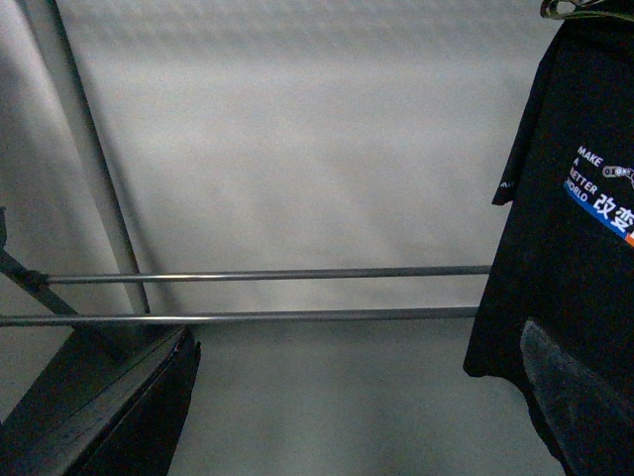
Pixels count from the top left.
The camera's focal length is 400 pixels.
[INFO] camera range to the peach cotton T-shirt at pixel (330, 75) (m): not visible
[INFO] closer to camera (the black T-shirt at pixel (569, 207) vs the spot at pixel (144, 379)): spot at pixel (144, 379)
